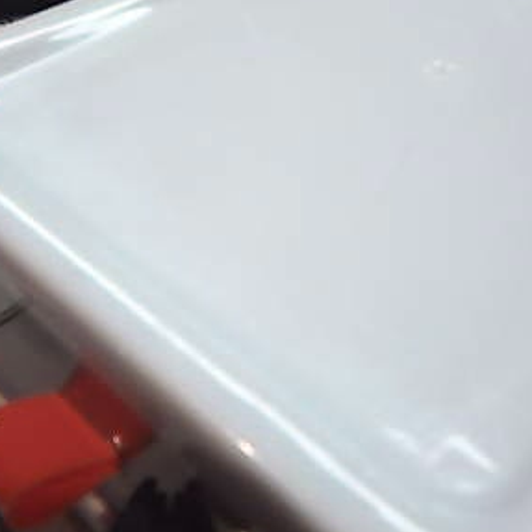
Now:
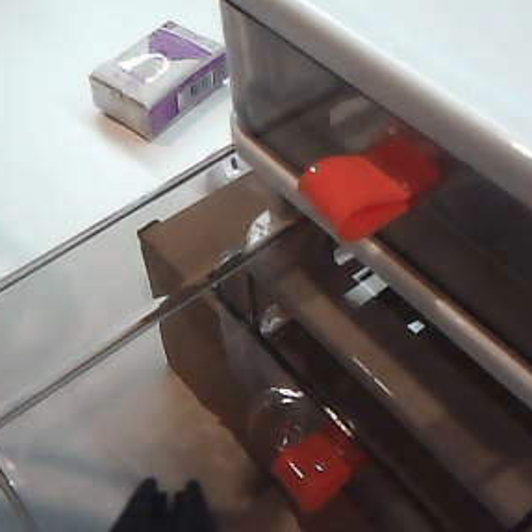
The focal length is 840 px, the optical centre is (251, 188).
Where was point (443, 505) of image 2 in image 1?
out of view
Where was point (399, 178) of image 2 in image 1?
[103, 429]
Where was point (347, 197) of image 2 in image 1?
[24, 463]
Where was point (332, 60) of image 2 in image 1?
[3, 272]
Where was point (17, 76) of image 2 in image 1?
out of view
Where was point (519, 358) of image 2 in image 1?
out of view
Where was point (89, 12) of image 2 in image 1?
out of view
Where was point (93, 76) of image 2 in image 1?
out of view
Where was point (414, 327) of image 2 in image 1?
out of view
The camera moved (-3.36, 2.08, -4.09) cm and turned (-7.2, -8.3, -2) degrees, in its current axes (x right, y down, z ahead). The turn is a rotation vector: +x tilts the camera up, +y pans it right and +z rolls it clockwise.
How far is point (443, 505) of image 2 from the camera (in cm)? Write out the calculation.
In image 1: out of view, so can't triangulate
Estimated depth ≈ 21.1 cm
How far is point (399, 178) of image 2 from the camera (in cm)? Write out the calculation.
In image 1: (103, 429)
Lens distortion: small
Corrected for the turn = (103, 429) rotated by (7.2, 8.3, 2) degrees = (222, 312)
Disparity in x = 222 − 399 = -177 px
Pixels from centre = 222 − 251 = -29 px
Depth = (focal length × move right − pixels from centre × move ahead) / disparity = (840 × (-3.36) − (-29) × (-4.09)) / (-177) = (-2822.4 − 118.61) / (-177) = -2941.01 / (-177) = 16.6 cm
